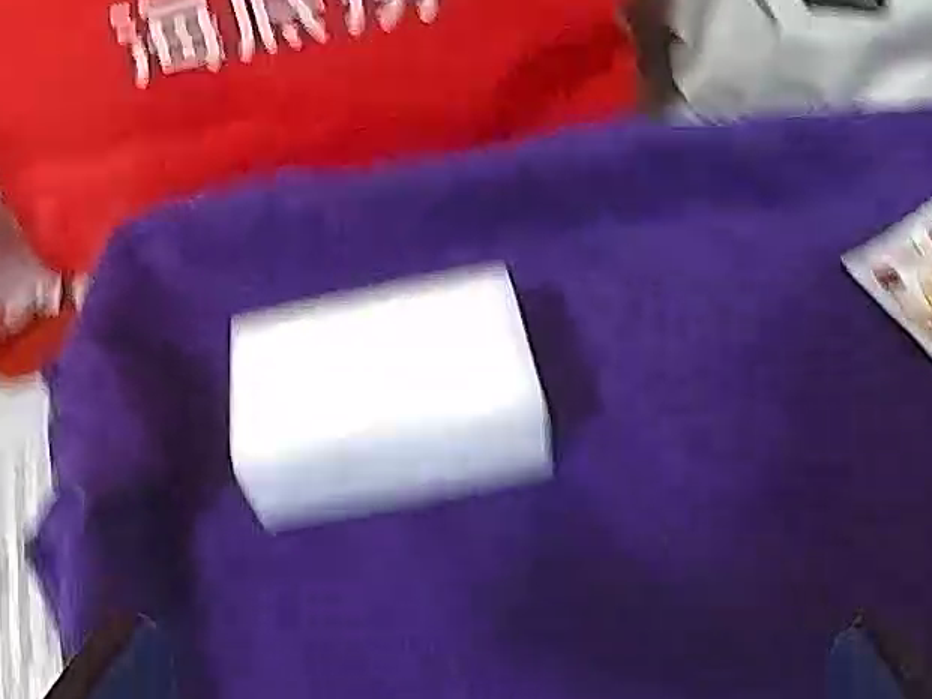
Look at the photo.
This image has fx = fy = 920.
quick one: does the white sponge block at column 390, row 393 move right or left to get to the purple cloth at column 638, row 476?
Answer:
right
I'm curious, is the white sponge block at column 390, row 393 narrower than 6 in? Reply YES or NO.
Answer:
YES.
